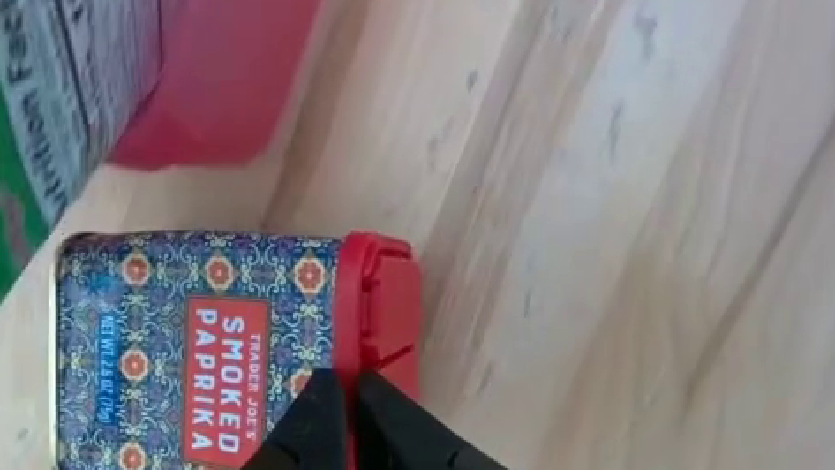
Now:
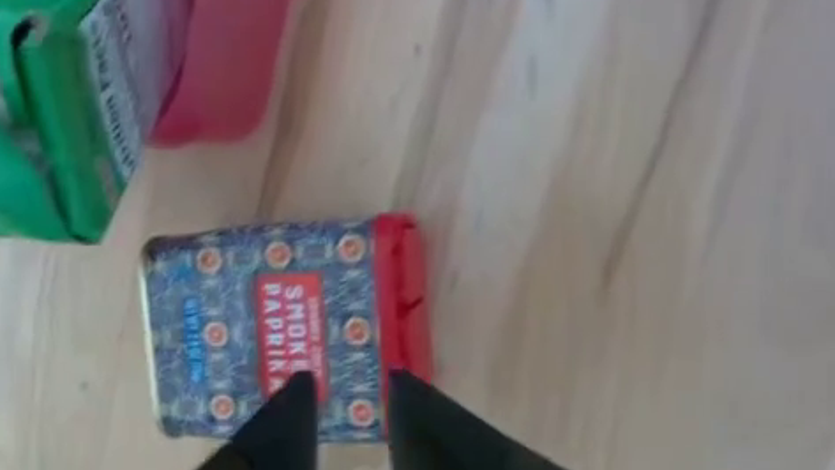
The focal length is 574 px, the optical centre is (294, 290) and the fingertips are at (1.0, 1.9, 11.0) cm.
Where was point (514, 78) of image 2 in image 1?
[592, 130]
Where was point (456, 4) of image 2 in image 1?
[526, 30]
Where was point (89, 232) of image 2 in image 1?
out of view
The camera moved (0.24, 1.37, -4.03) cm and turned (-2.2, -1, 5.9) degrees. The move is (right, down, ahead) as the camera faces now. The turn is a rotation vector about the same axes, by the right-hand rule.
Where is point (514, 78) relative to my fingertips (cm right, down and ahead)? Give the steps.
Same point in image 1: (592, 130)
Lens distortion: small
Without the rotation = (592, 130) rotated by (2.2, 1, -5.9) degrees = (589, 73)
Parallax in x = 589 - 514 = 75 px
Pixels from centre = 589 - 294 = 295 px
Depth = (focal length · move right - pixels from centre · move ahead) / parallax = (574 · 0.24 - 295 · (-4.03)) / 75 = (137.76 - (-1188.85)) / 75 = 1326.61 / 75 = 17.7 cm
Right of the camera = (x - centre x) · depth / focal length = (514 - 294) · 17.7 / 574 = 6.8 cm
Down from the camera = (y - centre y) · depth / focal length = (78 - 290) · 17.7 / 574 = -6.5 cm
From the fingertips = (right, down, depth) - fingertips = (6.8, -6.5, 17.7) - (1.0, 1.9, 11.0) = (5.8, -8.4, 6.7) cm
Between the fingers? no
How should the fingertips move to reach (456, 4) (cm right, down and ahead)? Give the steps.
Same point in image 1: (526, 30)
Lens distortion: small
Without the rotation = (526, 30) rotated by (2.2, 1, -5.9) degrees = (512, -23)
Parallax in x = 512 - 456 = 56 px
Pixels from centre = 512 - 294 = 218 px
Depth = (focal length · move right - pixels from centre · move ahead) / parallax = (574 · 0.24 - 218 · (-4.03)) / 56 = (137.76 - (-878.54)) / 56 = 1016.3 / 56 = 18.1 cm
Right of the camera = (x - centre x) · depth / focal length = (456 - 294) · 18.1 / 574 = 5.1 cm
Down from the camera = (y - centre y) · depth / focal length = (4 - 290) · 18.1 / 574 = -9.0 cm
From the fingertips = (right, down, depth) - fingertips = (5.1, -9.0, 18.1) - (1.0, 1.9, 11.0) = (4.1, -10.9, 7.1) cm
Between the fingers? no
